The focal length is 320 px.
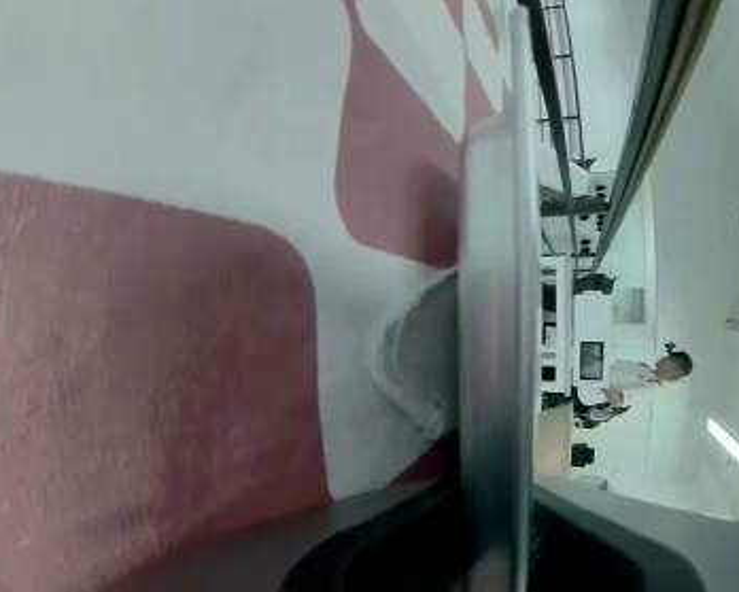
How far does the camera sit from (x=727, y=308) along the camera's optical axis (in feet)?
9.569

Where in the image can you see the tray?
[493,327]

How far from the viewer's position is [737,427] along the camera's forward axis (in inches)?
92.33

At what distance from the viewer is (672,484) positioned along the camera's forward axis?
3162 mm

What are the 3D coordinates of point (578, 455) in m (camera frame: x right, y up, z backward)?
(3.593, -2.914, -4.448)

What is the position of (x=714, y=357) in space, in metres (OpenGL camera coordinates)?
(5.300, -0.888, -3.030)

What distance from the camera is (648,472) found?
142.30 inches

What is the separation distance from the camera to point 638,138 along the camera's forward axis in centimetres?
51.6

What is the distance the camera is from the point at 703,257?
321.0cm

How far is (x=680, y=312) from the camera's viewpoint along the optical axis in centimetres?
347.9

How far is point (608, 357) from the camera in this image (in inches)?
63.24
